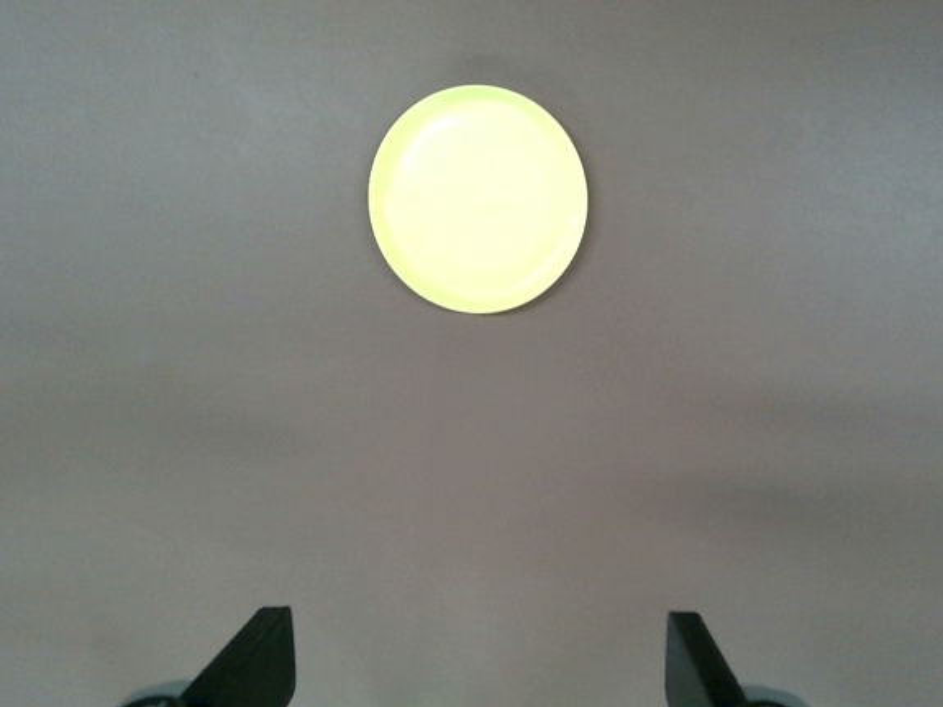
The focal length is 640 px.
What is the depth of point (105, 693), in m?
0.705
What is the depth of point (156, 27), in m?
0.529
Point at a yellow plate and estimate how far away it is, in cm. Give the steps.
Pixel: (479, 181)
Edge pixels: (478, 86), (478, 312)
Size in the image = 312 - 86 = 226 px
Real size ~ 18.6 cm
Depth = focal length * real size / size in the image = 640 * 18.6 / 226 = 52.7 cm
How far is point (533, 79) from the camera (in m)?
0.525
